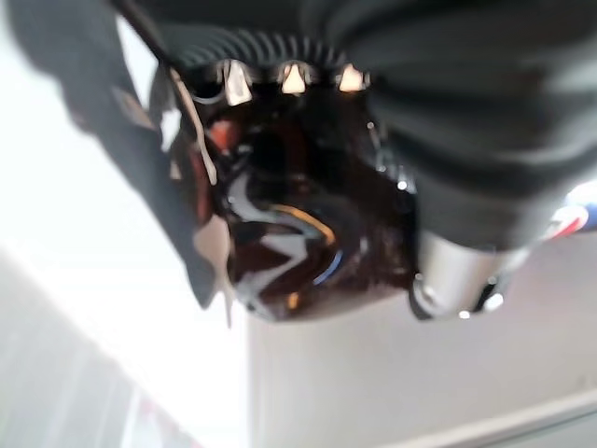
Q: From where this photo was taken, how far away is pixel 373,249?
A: 10.0 centimeters
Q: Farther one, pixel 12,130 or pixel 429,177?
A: pixel 12,130
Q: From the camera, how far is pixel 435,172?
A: 6.6 centimeters
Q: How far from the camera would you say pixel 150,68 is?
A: 10.2 centimeters
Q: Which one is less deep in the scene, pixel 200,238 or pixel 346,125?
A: pixel 346,125
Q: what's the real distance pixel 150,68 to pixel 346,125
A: 7.1 centimeters
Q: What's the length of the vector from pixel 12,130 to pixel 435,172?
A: 12.4 centimeters
